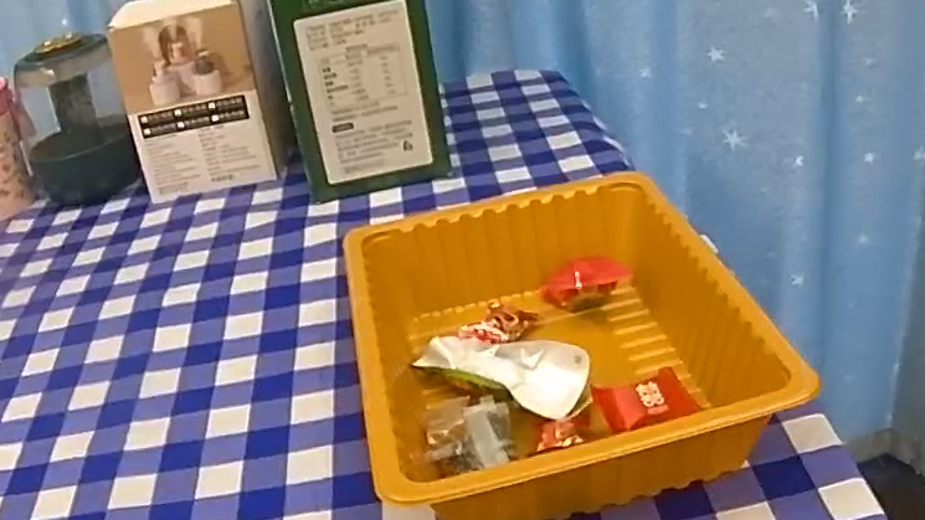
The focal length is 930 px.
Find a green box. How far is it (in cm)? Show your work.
Position in the image: (349, 11)
Opposite edges: (283, 73), (431, 44)
Span in pixels = sqrt((431 - 283)^2 + (73 - 44)^2) = 151 px
True span ≈ 12.4 cm
Distance = focal length * true span / span in pixels = 930 * 12.4 / 151 = 76.4 cm
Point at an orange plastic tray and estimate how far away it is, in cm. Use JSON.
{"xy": [425, 274], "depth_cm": 62.4}
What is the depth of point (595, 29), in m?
1.042
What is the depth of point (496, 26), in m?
1.014
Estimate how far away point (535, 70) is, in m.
1.023
